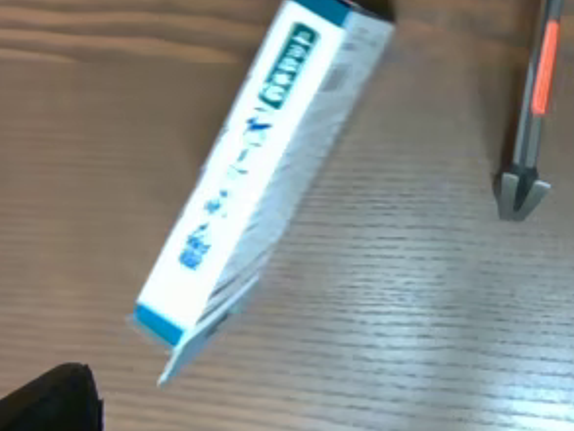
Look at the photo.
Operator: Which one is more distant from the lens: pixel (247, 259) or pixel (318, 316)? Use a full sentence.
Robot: Of pixel (247, 259) and pixel (318, 316), the one farther from the camera is pixel (318, 316).
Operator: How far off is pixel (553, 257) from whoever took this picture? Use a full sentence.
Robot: The z-distance from the camera to pixel (553, 257) is 269 mm.
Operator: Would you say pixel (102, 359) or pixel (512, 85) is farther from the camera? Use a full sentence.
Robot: Seen from the camera, of pixel (102, 359) and pixel (512, 85) the further one is pixel (102, 359).
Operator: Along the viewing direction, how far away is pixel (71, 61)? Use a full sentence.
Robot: Pixel (71, 61) is at a depth of 304 mm.
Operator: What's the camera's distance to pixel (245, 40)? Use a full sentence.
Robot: The distance between the lens and pixel (245, 40) is 280 mm.
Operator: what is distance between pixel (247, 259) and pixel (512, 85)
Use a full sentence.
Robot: A string stretched from pixel (247, 259) to pixel (512, 85) would measure 130 mm.
